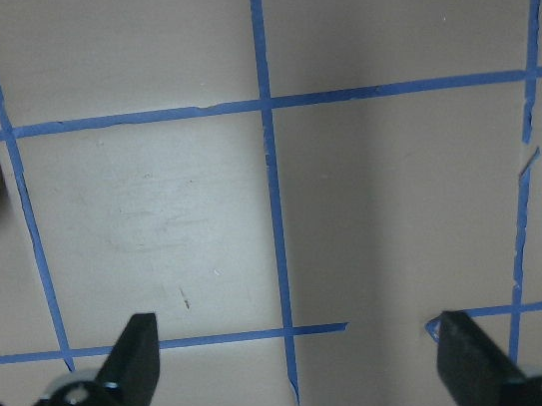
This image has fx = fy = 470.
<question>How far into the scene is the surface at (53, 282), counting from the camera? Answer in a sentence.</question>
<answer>Its depth is about 47.0 cm.</answer>
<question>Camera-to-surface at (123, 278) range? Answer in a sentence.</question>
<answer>Its depth is about 47.1 cm.</answer>
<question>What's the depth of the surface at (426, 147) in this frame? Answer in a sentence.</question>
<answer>It's about 43.8 cm away.</answer>
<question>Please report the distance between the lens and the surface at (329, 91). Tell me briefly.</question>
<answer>About 42.2 cm from the camera.</answer>
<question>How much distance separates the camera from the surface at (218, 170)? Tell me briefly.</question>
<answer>44.1 cm or so.</answer>
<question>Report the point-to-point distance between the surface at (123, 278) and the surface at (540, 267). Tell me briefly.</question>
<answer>Estimated: 42.3 cm.</answer>
